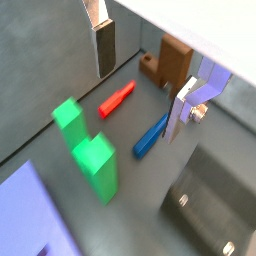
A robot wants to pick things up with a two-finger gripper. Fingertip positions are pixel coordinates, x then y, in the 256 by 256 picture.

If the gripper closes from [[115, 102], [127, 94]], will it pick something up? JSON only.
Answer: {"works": false, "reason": "too_narrow"}

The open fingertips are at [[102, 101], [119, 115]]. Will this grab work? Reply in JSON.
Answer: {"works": true}

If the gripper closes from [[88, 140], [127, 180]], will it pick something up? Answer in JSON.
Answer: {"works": true}

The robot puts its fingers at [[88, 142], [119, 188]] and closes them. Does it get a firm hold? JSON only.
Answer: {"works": true}

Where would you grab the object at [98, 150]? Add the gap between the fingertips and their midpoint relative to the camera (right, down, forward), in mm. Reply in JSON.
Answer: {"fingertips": [[93, 135], [109, 206]], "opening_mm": 85, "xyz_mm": [-33, 39, 216]}

